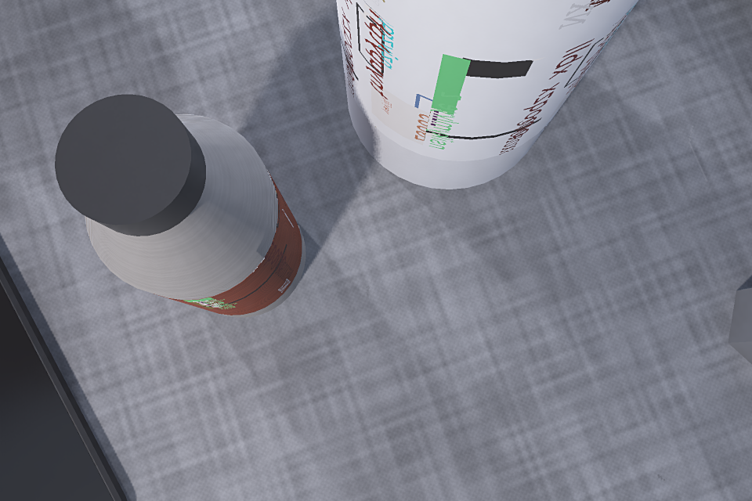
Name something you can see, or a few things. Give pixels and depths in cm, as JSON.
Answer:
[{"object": "bottle", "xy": [180, 206], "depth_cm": 14.6}]

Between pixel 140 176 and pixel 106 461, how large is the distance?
162 millimetres

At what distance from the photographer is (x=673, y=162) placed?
28.0cm

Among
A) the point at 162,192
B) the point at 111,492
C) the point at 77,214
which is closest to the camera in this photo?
the point at 162,192

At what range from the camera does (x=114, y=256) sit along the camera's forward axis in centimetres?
17.0

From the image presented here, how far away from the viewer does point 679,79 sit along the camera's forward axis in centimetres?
28.7

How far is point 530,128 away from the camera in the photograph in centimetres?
22.1

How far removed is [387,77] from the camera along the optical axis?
0.191 metres

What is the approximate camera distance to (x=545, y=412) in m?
0.262

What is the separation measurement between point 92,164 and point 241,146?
46 mm

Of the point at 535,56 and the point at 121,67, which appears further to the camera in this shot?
the point at 121,67

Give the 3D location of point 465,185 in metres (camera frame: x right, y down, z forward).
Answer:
(0.038, -0.028, 0.273)

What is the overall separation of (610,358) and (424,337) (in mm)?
77

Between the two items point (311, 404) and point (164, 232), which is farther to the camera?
point (311, 404)

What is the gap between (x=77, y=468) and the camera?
0.822ft

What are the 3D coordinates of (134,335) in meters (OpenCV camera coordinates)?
(-0.100, 0.035, 0.267)

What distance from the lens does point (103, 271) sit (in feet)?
0.892
